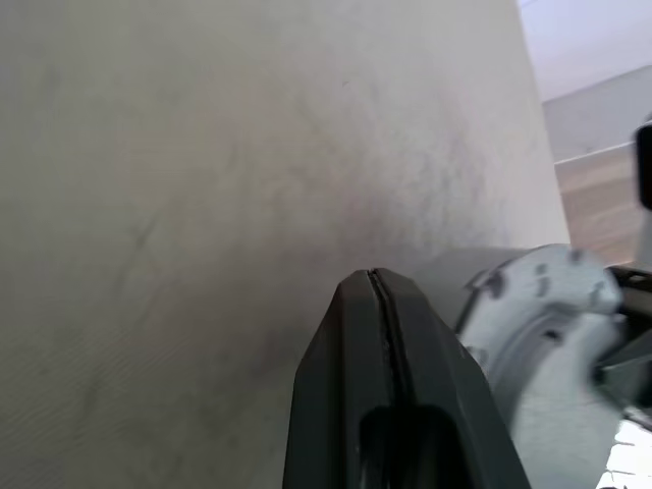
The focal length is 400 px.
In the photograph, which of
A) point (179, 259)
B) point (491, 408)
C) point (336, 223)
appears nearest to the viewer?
point (491, 408)

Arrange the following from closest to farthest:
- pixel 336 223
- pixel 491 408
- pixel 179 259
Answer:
pixel 491 408
pixel 179 259
pixel 336 223

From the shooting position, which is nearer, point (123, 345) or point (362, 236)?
point (123, 345)

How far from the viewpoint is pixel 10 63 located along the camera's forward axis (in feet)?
0.23

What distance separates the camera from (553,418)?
9.4cm

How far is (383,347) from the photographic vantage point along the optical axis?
0.07 meters

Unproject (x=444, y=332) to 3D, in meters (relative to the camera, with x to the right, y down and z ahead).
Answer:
(0.021, 0.015, 0.070)

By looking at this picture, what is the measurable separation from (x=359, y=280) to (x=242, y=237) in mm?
32

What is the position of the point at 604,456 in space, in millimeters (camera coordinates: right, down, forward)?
(74, 56, 105)

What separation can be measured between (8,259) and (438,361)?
0.238 ft

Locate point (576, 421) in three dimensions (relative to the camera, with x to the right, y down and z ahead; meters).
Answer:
(0.062, 0.044, 0.099)

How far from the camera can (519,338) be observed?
9.3 centimetres

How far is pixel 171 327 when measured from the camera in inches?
3.19

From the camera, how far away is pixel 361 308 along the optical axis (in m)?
0.07

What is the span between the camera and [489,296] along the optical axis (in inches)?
3.47

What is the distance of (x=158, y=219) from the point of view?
83 millimetres

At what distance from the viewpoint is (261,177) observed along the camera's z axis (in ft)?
0.35

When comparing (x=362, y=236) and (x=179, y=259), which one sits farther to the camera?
(x=362, y=236)

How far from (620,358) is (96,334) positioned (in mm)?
129

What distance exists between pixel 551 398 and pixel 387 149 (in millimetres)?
106

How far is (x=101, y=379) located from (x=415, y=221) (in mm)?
130

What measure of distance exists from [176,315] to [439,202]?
0.14 metres

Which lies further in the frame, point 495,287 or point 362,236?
point 362,236
